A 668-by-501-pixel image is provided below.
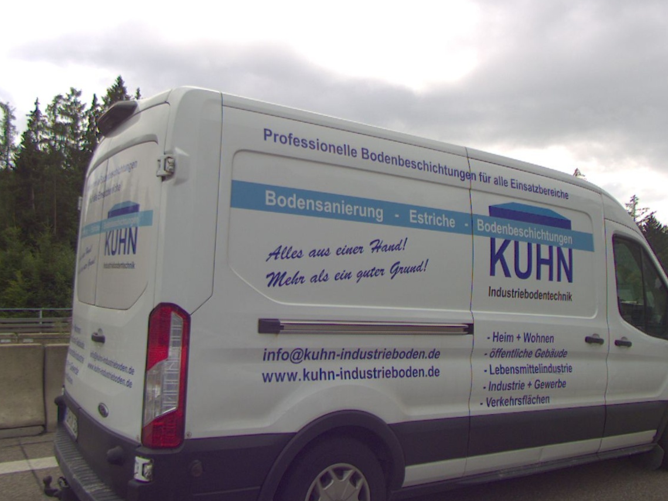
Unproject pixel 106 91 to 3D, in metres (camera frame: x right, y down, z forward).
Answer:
(-0.99, -0.66, 2.45)

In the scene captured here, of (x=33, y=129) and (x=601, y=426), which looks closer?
(x=33, y=129)

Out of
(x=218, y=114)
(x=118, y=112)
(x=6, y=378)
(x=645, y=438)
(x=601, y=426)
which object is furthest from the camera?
(x=601, y=426)

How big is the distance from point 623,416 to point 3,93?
7289mm

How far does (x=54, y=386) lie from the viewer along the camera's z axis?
221 cm

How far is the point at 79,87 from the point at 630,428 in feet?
21.4

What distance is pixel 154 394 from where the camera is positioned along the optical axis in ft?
8.09

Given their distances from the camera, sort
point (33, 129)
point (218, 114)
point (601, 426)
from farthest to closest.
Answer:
point (601, 426) → point (218, 114) → point (33, 129)

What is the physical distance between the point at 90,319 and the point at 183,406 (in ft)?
1.85

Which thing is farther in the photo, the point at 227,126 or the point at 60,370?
the point at 227,126

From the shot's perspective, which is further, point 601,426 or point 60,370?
point 601,426

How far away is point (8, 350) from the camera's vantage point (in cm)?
210

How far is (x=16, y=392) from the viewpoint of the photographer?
2117mm

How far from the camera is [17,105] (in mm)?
2214

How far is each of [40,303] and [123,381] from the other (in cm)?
47

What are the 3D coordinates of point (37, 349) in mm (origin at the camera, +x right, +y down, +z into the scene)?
(-1187, 379, 2178)

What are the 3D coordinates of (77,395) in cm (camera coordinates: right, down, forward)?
(-106, 57, 226)

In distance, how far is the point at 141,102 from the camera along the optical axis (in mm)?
2547

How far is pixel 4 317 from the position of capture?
2.12 metres

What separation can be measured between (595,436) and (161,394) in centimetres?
521

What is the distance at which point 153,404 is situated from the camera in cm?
245

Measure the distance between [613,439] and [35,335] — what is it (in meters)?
5.78

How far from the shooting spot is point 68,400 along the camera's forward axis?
2.23m
